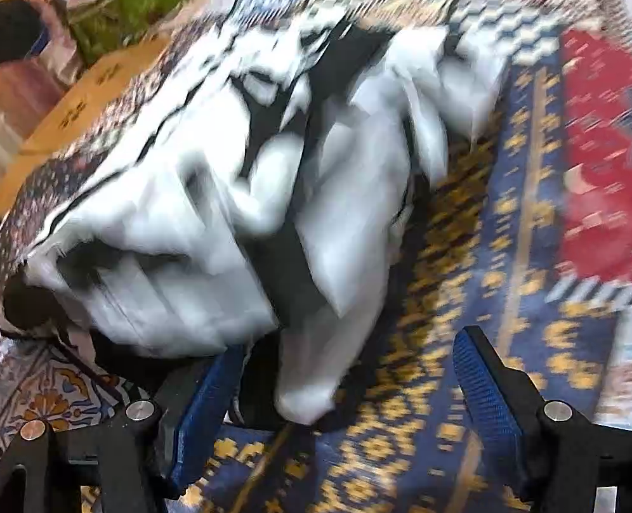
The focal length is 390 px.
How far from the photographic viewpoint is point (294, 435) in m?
0.143

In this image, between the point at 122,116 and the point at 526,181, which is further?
the point at 122,116

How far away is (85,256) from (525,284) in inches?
6.81

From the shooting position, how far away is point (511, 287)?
0.525 feet

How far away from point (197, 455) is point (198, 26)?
70.7 centimetres

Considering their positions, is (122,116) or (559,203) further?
(122,116)

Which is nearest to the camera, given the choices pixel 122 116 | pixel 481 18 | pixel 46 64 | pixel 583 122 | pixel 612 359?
pixel 612 359

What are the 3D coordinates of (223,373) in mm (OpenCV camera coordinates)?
(-24, 30, 96)

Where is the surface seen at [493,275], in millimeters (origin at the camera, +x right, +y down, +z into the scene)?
(80, 9, 165)

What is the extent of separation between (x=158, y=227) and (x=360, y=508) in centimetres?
11.8

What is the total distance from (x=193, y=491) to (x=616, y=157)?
0.806ft

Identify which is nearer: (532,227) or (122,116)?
(532,227)

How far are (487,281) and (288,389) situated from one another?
0.324ft

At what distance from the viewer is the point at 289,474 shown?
13.1 cm

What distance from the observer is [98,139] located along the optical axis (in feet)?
1.512

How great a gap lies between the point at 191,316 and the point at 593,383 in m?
0.158

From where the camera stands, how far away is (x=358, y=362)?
0.164 metres

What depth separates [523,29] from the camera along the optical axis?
0.229 metres

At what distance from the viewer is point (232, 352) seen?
0.339 feet

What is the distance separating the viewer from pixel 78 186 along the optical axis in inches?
15.50

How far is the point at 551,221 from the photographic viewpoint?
0.157 m

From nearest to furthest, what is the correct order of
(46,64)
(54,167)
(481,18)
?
1. (481,18)
2. (54,167)
3. (46,64)

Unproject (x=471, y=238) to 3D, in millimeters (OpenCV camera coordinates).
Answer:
(74, -8, 176)
